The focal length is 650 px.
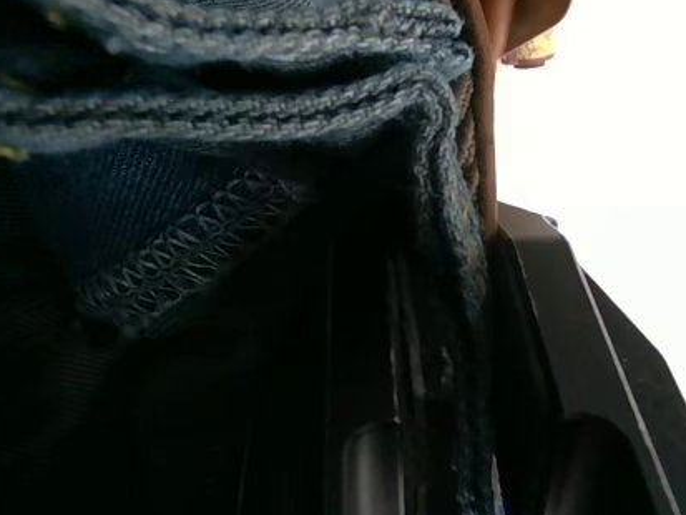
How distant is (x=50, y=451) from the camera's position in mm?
98

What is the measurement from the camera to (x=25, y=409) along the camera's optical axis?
97mm

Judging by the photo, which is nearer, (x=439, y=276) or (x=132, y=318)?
(x=439, y=276)

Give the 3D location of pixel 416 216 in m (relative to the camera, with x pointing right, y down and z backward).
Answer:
(0.008, -0.004, -0.069)

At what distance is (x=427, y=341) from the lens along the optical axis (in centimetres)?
7.0

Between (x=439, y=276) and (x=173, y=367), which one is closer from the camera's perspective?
(x=439, y=276)

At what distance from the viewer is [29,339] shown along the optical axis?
0.10 metres

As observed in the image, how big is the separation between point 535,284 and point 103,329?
6.6 centimetres

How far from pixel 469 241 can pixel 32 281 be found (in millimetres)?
64

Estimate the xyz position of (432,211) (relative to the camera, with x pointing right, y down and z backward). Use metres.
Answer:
(0.010, -0.005, -0.069)

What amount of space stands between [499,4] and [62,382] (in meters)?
0.08

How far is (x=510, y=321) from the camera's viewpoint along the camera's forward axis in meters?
0.07

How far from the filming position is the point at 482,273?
0.07 meters

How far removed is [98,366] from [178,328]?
15mm

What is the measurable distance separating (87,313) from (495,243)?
6.2 cm

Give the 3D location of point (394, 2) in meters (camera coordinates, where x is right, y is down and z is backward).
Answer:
(0.005, -0.025, -0.062)

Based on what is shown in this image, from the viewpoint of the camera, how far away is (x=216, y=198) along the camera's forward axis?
89mm

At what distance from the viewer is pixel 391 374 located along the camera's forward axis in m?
0.06

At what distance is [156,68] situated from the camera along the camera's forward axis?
6.1cm
